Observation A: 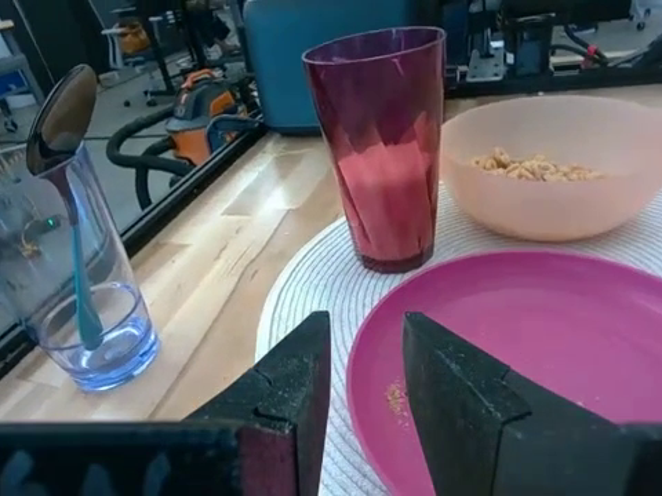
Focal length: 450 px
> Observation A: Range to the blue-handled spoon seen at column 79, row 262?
24.7 cm.
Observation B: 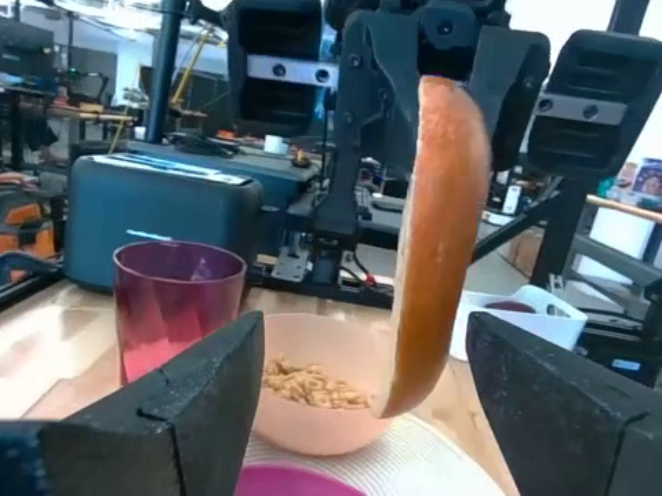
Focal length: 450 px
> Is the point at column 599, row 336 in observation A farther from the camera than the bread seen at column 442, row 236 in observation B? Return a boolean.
True
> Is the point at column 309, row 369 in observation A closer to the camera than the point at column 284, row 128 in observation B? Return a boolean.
True
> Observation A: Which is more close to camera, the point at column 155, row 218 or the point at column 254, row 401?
The point at column 254, row 401.
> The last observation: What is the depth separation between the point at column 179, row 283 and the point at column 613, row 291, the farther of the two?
278.9 cm.
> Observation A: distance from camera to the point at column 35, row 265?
23.2 cm.
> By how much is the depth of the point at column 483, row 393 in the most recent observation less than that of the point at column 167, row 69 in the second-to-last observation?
438.0 cm.
